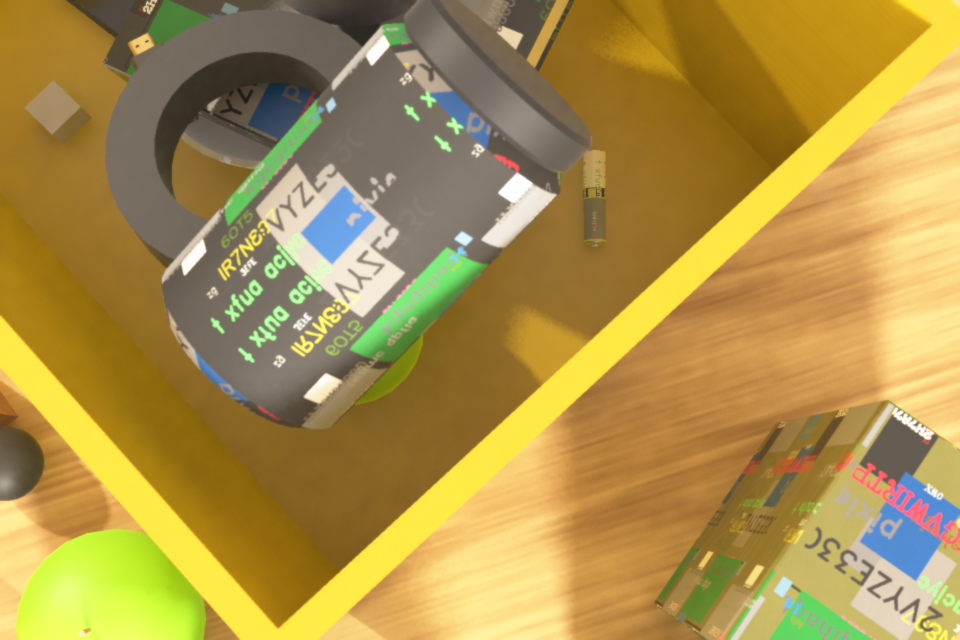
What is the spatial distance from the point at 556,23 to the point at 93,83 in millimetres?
233

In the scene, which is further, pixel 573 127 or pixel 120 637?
pixel 120 637

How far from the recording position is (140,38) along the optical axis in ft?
1.86

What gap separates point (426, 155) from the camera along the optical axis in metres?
0.41

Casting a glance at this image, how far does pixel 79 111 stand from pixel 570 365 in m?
0.33

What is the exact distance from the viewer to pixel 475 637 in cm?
62.5

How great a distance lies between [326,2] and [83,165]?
0.593 ft

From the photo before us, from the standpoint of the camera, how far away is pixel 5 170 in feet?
2.12

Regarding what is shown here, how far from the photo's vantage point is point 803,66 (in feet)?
1.75

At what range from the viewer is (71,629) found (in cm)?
55.3

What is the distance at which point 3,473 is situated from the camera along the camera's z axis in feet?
1.97

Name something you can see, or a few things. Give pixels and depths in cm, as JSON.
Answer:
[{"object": "cube", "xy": [58, 112], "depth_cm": 63.2}]

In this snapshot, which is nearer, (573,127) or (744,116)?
(573,127)

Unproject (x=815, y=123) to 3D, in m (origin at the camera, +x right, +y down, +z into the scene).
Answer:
(0.140, -0.082, 0.567)

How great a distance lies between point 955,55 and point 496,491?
307mm

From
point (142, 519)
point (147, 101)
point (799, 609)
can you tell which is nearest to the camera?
point (142, 519)

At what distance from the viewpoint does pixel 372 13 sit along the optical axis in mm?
541

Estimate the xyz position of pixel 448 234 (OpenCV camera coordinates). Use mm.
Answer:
(-10, -27, 424)
